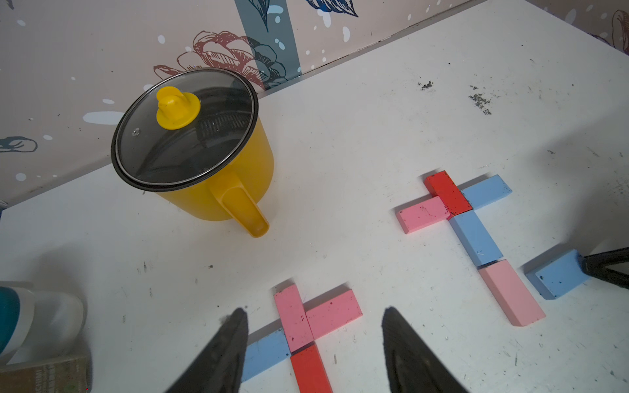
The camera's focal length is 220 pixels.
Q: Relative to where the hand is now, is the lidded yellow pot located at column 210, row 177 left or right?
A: Left for the lidded yellow pot located at column 210, row 177.
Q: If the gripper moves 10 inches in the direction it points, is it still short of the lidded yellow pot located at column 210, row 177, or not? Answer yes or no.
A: no
